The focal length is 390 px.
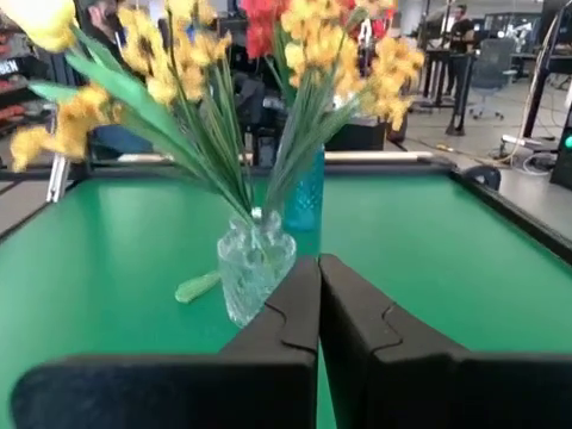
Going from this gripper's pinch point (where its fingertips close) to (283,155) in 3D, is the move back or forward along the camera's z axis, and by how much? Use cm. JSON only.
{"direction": "forward", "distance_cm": 21.2}

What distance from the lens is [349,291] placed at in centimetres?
8.1

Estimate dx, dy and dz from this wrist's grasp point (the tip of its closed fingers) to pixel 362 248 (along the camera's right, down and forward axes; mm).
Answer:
(94, 27, 402)

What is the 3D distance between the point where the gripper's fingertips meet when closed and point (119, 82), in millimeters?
213

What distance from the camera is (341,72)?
0.978ft

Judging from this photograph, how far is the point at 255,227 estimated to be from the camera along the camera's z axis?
0.327 meters

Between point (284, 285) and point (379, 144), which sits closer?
point (284, 285)

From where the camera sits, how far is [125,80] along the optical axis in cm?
25.4

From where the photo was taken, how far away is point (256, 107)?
0.567 meters

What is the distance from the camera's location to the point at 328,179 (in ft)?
2.503

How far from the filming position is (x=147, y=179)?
745 mm

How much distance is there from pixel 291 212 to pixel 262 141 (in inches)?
8.65

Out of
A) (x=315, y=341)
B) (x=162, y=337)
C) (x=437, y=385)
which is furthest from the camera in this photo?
(x=162, y=337)

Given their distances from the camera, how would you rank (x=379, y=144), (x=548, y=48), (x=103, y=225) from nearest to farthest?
(x=103, y=225)
(x=379, y=144)
(x=548, y=48)

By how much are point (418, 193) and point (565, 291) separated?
0.302 m

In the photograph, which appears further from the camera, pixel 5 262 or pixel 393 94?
pixel 5 262

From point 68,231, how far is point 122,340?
0.877 feet

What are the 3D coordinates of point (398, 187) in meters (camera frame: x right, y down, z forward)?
(0.208, -0.050, 0.723)

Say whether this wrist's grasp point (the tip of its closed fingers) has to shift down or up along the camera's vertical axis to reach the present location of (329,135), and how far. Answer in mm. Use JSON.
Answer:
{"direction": "up", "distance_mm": 82}

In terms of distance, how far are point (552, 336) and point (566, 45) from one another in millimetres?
4266

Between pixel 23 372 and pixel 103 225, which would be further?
pixel 103 225

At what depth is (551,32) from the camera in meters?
3.552

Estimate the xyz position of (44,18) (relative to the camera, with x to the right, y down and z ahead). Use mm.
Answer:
(-147, -119, 227)

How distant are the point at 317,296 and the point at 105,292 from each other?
39.5cm

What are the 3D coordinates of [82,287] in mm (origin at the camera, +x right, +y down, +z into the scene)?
(-224, 81, 418)

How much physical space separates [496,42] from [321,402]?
17.654 ft

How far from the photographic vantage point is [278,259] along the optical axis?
33.1 centimetres
